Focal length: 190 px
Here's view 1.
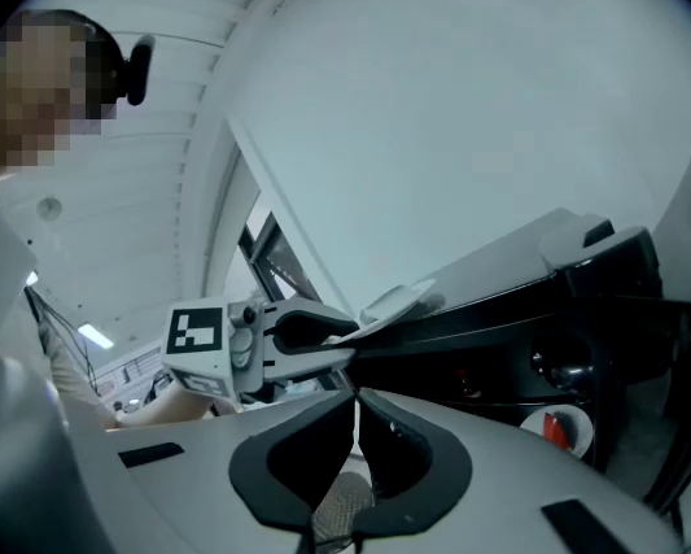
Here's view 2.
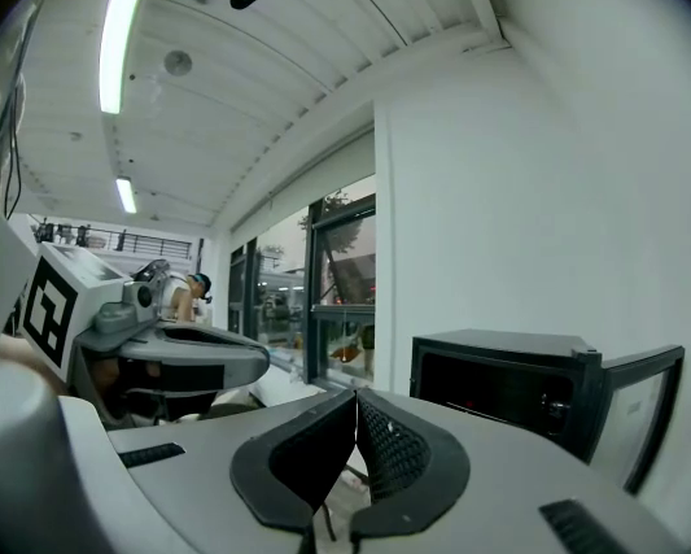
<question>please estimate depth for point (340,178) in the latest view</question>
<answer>About 56.2 in.</answer>
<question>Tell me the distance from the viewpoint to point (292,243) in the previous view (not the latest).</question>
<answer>About 32.0 in.</answer>
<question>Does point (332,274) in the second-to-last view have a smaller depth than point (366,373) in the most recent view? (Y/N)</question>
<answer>Y.</answer>
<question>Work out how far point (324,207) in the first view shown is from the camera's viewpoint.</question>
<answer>About 27.3 in.</answer>
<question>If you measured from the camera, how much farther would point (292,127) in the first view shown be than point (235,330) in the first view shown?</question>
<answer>About 19.9 in.</answer>
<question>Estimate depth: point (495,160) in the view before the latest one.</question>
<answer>About 14.1 in.</answer>
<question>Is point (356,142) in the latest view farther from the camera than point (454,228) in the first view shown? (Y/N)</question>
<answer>Y.</answer>
